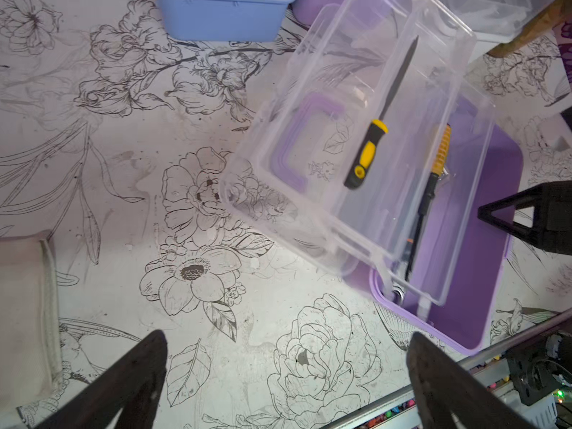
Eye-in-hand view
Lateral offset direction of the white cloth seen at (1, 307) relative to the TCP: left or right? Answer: left
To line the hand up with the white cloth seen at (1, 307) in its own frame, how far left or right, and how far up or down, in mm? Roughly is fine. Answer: 244 mm left, 75 mm down
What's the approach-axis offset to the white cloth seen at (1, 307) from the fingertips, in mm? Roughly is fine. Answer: 85 mm
